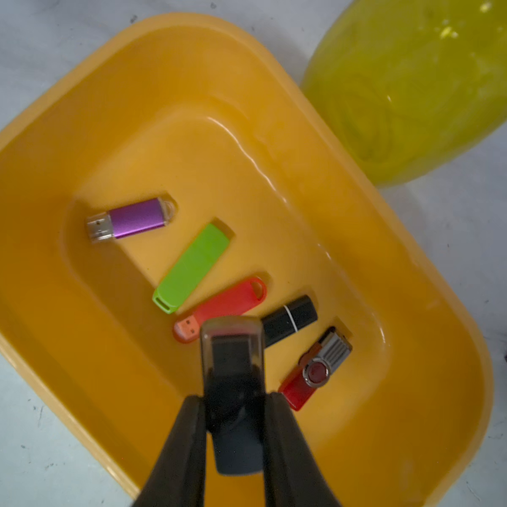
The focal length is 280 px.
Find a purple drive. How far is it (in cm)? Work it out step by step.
Pixel: (139, 217)
Opposite edges: (87, 231), (174, 207)
Size in the image = √((174 - 87)² + (231 - 207)²) = 90 px
Physical size ≈ 5.5 cm
Depth = focal length · physical size / size in the image = 280 · 5.5 / 90 = 17.1 cm
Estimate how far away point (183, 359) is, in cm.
18.6
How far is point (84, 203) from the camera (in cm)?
18.1
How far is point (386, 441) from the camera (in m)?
0.17
